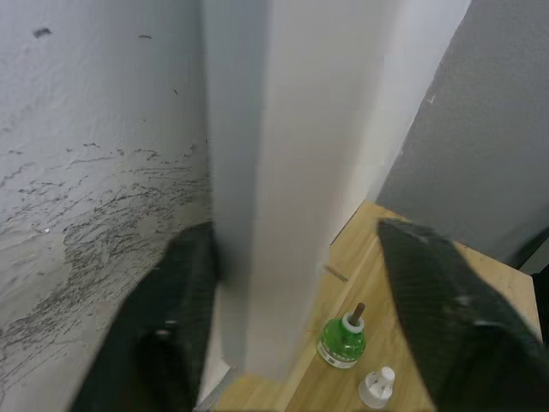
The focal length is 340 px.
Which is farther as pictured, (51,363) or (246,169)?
(51,363)

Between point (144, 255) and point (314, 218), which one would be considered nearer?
point (314, 218)

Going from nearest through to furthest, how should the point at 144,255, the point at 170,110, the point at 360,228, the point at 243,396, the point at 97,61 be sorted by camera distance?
the point at 97,61 < the point at 170,110 < the point at 144,255 < the point at 243,396 < the point at 360,228

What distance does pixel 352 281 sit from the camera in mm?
439

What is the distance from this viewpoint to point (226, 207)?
80 millimetres

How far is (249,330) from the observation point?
0.10 meters

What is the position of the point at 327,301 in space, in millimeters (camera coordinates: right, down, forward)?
(62, 116, 402)

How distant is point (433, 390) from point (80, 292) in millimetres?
92

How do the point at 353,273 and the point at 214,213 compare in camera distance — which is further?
the point at 353,273

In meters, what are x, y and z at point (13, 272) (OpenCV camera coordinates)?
(-0.059, 0.016, 0.076)

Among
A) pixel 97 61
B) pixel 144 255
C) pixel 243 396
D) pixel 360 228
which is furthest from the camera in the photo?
pixel 360 228

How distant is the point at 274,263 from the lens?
0.08 meters

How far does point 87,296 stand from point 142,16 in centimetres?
7.7

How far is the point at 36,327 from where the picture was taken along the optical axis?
3.51 inches

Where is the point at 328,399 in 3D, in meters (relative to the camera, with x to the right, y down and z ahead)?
(0.049, 0.180, 0.309)

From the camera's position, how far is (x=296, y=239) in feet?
0.26

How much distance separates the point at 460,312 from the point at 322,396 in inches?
11.64

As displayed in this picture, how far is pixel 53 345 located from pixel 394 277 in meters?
0.10

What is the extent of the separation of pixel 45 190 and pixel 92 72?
0.088 feet

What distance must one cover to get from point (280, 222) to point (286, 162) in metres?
0.01

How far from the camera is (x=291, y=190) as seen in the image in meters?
0.07

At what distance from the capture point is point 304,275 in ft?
0.28

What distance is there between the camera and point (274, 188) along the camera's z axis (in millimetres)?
71
